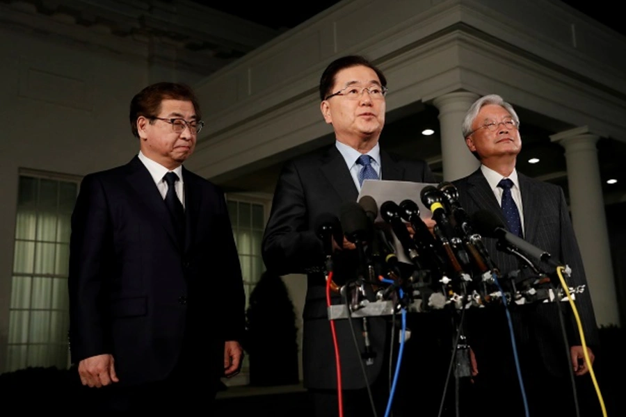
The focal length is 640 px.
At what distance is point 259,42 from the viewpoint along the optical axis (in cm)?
1165

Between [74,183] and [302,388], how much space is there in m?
4.55

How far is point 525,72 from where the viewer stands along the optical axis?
7.05m

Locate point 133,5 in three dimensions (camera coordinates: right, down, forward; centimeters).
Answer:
(-287, -324, 1025)

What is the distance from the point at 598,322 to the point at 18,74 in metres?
8.35

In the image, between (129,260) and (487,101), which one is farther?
(487,101)

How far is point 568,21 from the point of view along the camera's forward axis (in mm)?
7637

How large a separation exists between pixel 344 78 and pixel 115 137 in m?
8.65

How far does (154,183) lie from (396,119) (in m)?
5.37

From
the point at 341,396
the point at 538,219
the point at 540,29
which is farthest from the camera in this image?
the point at 540,29

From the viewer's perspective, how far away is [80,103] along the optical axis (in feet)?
32.1

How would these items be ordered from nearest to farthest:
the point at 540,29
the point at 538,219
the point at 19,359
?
the point at 538,219 < the point at 540,29 < the point at 19,359

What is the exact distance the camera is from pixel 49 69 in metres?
9.60

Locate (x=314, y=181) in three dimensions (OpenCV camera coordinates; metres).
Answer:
(0.00, -0.08, 1.99)

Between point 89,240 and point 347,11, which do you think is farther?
point 347,11

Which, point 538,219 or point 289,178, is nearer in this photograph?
point 289,178

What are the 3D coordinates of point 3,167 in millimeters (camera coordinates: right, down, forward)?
(-4314, -576, 8938)

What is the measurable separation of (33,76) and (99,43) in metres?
1.18

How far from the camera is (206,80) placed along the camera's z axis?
1005cm

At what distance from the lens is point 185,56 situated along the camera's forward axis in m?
10.9

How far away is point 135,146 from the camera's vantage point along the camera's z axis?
10.3 meters

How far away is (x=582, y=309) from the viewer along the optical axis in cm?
241

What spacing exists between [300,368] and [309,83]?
226 inches
